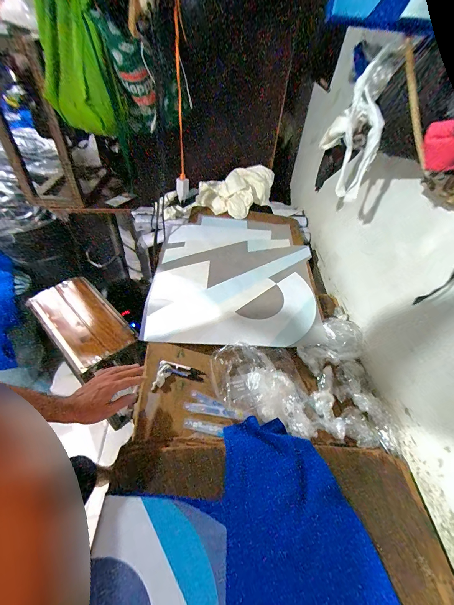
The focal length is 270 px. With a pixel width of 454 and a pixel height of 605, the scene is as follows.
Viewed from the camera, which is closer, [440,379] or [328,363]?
[440,379]

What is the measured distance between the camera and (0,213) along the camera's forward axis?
1.179 m

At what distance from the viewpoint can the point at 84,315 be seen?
1106mm

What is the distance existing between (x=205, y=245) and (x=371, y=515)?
842 millimetres

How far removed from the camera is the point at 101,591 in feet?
1.361

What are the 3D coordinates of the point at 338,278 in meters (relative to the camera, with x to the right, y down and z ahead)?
(0.394, -0.086, 0.946)

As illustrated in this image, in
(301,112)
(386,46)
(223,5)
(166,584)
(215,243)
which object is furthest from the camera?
(301,112)

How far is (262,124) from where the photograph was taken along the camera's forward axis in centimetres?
102.2

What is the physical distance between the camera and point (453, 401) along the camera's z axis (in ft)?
1.611

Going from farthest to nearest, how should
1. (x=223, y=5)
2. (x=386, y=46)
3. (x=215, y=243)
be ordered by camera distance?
(x=215, y=243) > (x=223, y=5) > (x=386, y=46)

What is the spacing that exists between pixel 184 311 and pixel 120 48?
0.692 metres

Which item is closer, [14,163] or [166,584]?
[166,584]

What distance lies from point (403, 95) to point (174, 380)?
0.726 metres

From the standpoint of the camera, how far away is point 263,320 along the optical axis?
0.778m

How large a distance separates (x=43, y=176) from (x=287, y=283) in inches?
56.33

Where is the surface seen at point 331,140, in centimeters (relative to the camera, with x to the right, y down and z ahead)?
(22.8, -35.4, 58.6)

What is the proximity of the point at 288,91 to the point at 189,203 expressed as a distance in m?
0.552

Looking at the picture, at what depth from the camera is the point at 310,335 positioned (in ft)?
2.465

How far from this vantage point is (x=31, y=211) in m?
1.214

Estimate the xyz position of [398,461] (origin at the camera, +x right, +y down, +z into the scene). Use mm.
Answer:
(379, 351, 595)

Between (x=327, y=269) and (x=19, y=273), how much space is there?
1389 millimetres

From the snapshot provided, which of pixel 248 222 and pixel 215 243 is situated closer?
pixel 215 243

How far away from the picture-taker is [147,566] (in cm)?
43.6
